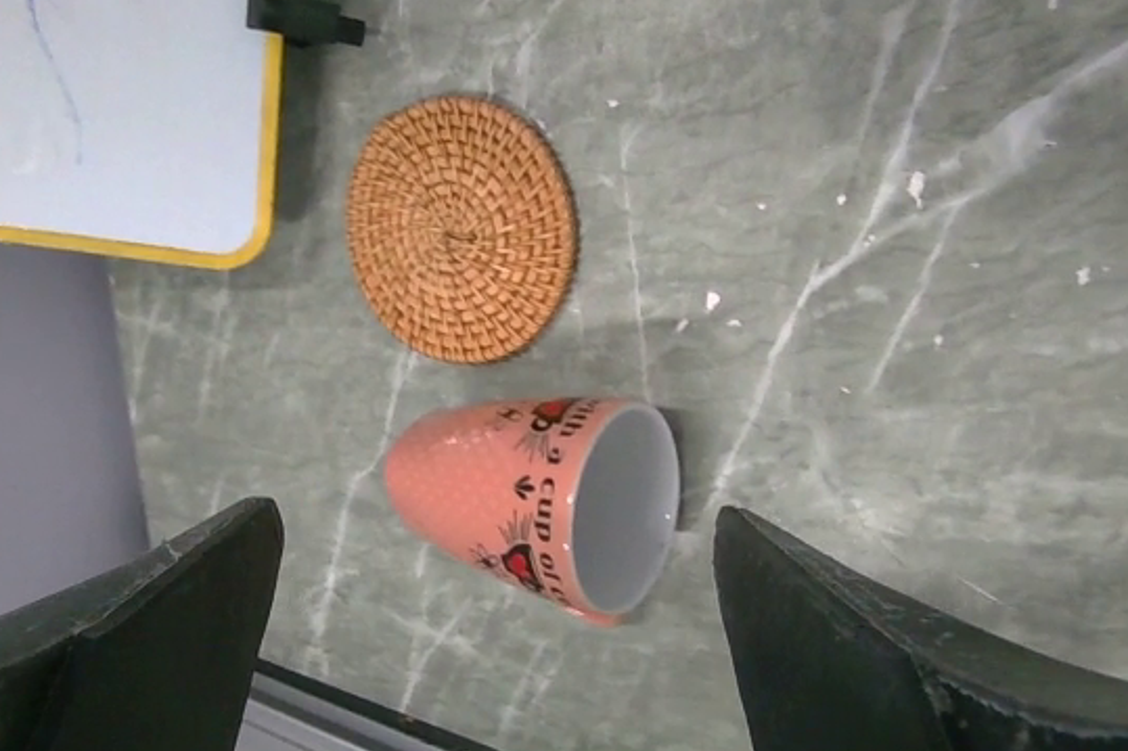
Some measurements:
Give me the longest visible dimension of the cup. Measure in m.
0.097
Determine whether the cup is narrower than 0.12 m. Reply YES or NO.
YES
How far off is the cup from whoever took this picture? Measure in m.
0.236
